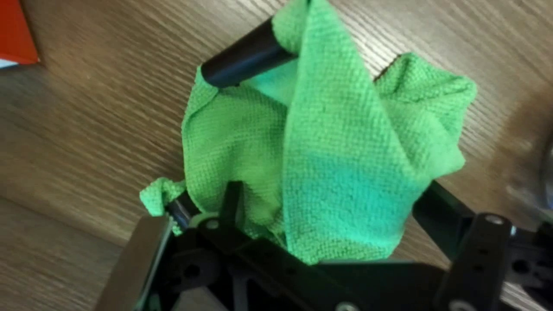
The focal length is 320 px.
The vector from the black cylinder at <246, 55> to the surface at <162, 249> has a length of 7.5cm.
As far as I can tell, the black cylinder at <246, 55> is 12.2cm from the camera.
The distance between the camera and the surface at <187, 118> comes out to 14.6cm.
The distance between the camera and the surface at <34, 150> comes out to 15.6cm.
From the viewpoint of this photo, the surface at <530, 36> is 17.0cm away.
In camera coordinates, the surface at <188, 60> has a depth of 15.5cm.
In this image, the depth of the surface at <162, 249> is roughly 9.9cm.
